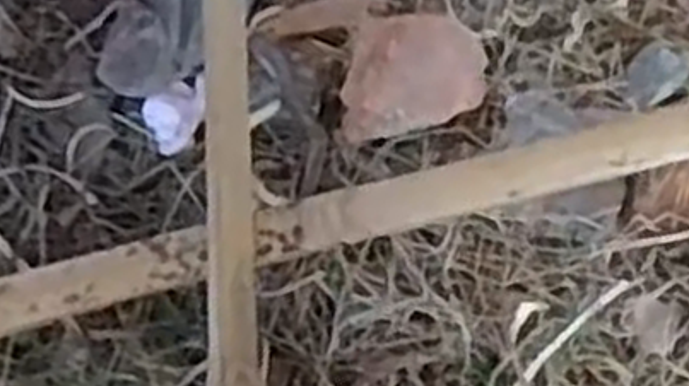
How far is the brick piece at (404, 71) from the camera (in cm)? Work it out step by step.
Opposite edges: (341, 87), (487, 87)
Actual size ≈ 6.8 cm
Size in pixels = 487 - 341 = 146 px
Focal length ≈ 1260 px
Distance = focal length · actual size / size in pixels = 1260 · 6.8 / 146 = 58.7 cm
